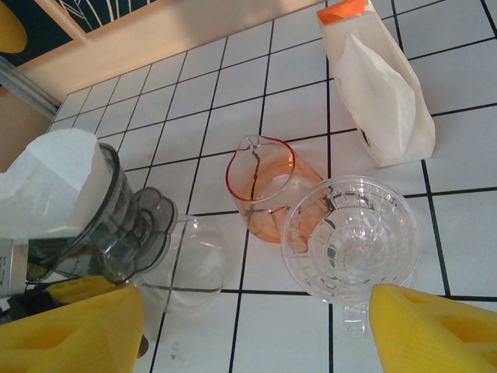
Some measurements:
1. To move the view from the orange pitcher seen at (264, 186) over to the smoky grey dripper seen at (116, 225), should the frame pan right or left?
left
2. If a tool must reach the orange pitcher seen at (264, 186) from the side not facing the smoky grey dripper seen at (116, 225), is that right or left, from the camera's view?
right
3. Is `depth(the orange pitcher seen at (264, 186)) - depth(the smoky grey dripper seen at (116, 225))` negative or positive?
positive
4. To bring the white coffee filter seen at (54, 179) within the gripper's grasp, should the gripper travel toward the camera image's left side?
yes
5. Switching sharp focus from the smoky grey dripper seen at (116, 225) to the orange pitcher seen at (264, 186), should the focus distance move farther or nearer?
farther
